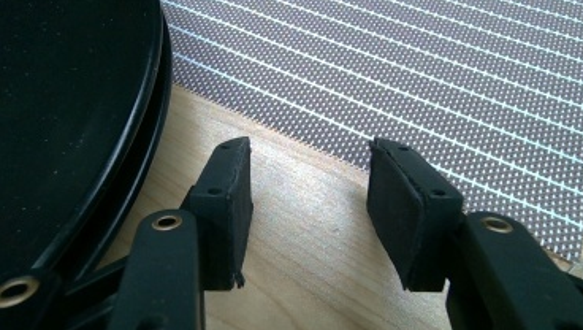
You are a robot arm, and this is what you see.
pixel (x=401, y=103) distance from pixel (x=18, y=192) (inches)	5.0
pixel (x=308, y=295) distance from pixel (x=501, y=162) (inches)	3.1
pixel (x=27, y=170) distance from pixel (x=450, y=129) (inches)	5.4
